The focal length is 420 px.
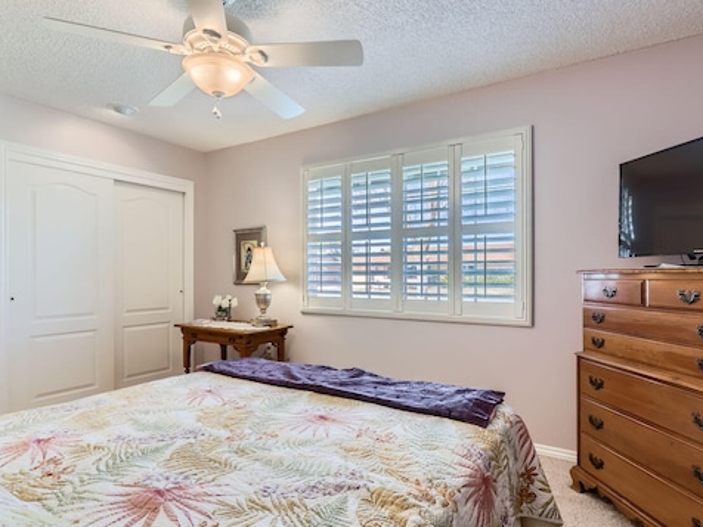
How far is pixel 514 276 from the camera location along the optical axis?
2.86 metres

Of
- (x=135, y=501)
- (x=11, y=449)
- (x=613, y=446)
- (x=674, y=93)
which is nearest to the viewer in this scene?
(x=135, y=501)

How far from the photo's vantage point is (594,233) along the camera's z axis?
8.64ft

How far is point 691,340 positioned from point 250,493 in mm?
1772

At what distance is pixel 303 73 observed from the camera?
275 centimetres

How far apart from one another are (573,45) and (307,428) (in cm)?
252

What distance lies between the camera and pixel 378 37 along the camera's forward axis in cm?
237

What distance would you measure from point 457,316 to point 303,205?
170cm

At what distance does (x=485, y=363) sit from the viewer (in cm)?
296

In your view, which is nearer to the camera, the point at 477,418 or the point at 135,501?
the point at 135,501

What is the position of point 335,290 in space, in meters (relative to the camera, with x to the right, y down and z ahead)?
(-0.13, 0.24, 3.68)

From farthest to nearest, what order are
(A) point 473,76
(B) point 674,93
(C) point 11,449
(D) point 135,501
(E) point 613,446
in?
(A) point 473,76
(B) point 674,93
(E) point 613,446
(C) point 11,449
(D) point 135,501

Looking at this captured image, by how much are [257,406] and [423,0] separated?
6.54 feet

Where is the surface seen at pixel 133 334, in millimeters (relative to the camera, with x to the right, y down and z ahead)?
(-2036, 668, 3960)

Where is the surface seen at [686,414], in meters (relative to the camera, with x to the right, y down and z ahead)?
(1.34, 0.61, 1.68)

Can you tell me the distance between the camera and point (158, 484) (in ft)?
3.34

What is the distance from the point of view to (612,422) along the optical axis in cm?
205

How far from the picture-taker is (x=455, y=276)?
3082mm

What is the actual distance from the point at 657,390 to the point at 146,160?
13.8ft

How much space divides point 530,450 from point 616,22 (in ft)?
7.15

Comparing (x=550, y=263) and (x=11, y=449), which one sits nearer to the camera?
(x=11, y=449)

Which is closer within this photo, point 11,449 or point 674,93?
point 11,449

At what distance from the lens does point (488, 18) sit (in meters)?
2.19
